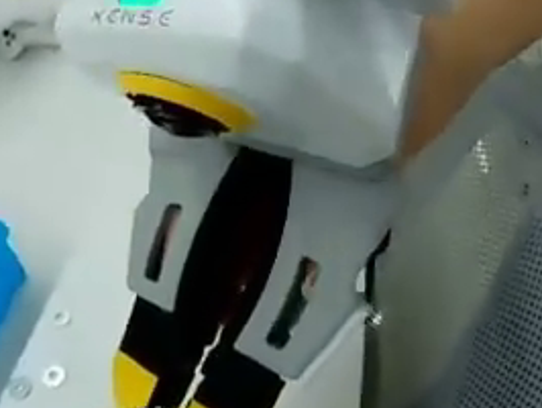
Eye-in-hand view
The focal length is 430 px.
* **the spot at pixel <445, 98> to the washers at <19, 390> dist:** 11.2 inches
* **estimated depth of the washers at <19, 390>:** 8.7 inches
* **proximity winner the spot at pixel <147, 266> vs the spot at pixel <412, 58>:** the spot at pixel <412, 58>
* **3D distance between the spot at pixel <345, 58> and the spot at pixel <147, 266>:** 3.8 inches
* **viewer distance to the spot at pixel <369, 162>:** 3.5 inches
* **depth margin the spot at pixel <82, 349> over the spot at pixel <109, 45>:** 7.2 inches
